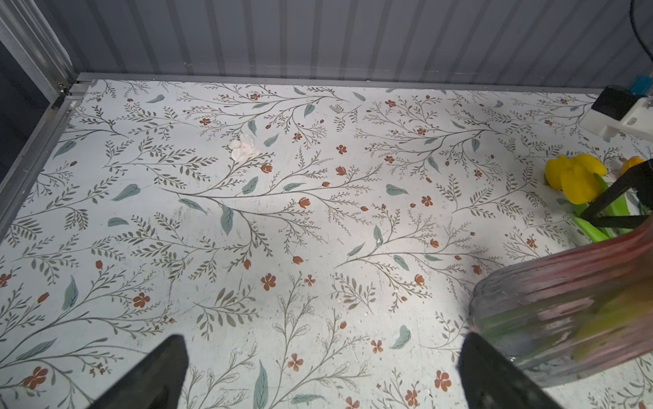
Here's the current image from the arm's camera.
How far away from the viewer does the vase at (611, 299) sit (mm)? 188 millimetres
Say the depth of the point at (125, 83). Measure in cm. 43.8 centimetres
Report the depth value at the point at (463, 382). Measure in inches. 3.8 inches
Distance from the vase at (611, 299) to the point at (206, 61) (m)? 0.558 metres
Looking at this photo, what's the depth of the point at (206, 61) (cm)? 46.1 centimetres
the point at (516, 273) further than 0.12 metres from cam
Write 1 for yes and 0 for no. 1
